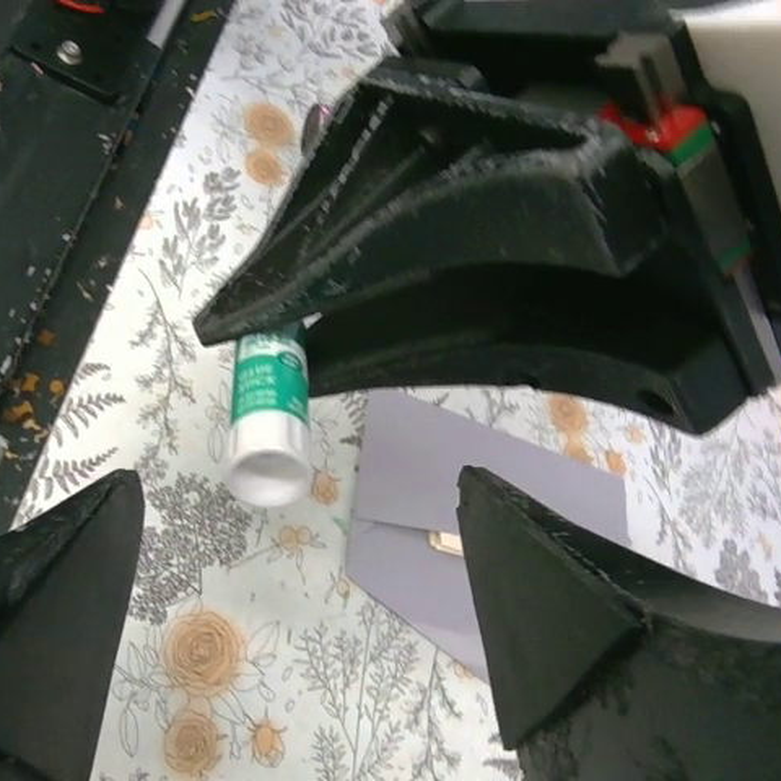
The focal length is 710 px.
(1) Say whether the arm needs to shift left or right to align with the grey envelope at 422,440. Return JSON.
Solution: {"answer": "right"}
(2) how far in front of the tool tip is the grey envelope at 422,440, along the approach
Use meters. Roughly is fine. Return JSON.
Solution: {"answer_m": 0.19}
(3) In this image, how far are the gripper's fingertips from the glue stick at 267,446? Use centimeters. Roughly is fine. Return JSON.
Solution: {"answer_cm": 1}
